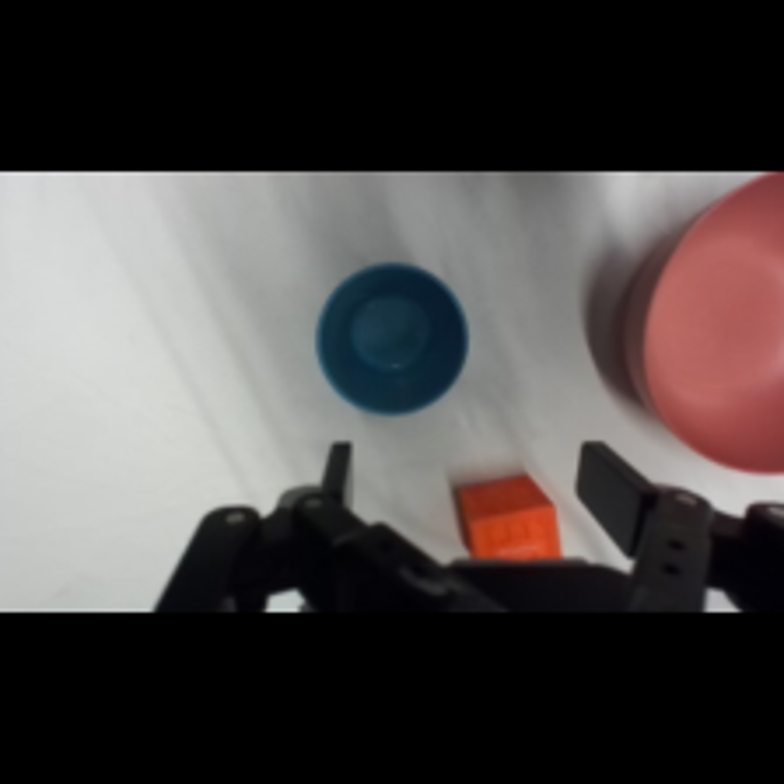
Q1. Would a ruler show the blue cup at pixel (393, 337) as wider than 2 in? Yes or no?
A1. yes

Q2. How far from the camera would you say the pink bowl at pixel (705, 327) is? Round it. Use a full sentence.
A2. Along the camera's viewing axis, the pink bowl at pixel (705, 327) is 11 in out.

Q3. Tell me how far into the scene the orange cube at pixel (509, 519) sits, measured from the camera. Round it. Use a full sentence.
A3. Relative to the camera, the orange cube at pixel (509, 519) sits at a depth of 11 in.

